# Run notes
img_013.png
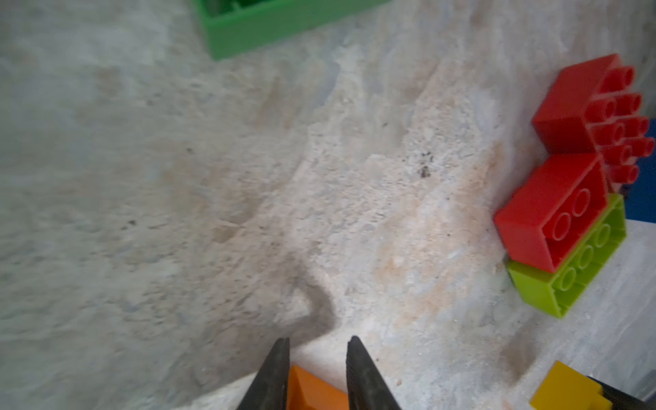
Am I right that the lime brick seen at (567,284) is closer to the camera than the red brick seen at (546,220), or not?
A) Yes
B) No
B) No
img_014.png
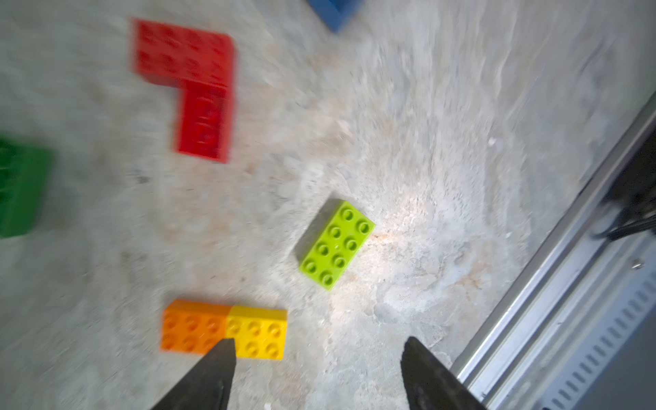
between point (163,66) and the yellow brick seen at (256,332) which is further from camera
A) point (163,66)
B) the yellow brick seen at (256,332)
B) the yellow brick seen at (256,332)
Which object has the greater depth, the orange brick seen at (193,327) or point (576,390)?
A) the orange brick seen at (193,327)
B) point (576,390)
B) point (576,390)
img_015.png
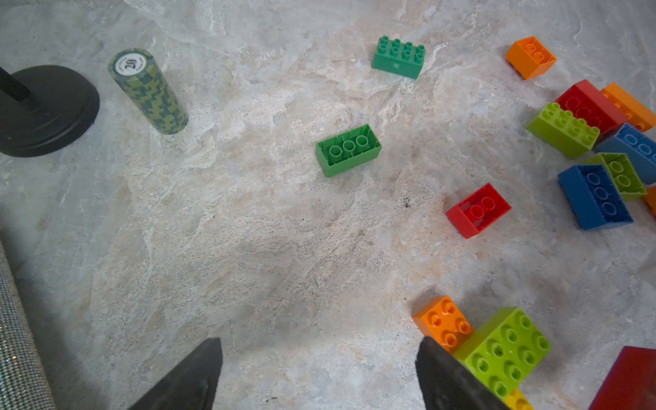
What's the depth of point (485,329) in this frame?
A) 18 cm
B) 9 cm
A) 18 cm
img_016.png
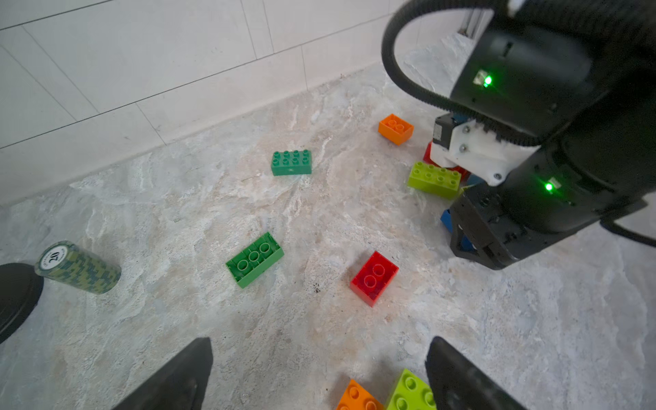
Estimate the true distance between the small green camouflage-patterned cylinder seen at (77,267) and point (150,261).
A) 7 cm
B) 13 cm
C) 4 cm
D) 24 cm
A) 7 cm
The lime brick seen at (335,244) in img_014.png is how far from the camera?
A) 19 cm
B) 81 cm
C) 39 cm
A) 19 cm
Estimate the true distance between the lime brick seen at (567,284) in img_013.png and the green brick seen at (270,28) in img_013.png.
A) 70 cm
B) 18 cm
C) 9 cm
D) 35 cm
B) 18 cm
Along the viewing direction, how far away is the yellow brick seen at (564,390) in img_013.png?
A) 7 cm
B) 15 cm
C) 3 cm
B) 15 cm
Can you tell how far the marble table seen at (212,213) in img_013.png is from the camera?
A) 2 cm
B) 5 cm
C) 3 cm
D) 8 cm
D) 8 cm
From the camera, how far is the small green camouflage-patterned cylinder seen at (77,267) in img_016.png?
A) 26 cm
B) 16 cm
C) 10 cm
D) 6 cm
A) 26 cm
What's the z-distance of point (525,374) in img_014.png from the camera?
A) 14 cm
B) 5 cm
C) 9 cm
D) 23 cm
D) 23 cm
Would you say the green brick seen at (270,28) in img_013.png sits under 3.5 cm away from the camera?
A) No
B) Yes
A) No
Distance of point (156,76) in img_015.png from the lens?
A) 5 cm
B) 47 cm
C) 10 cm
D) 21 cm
D) 21 cm
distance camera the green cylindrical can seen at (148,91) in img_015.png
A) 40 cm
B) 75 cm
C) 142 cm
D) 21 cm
D) 21 cm
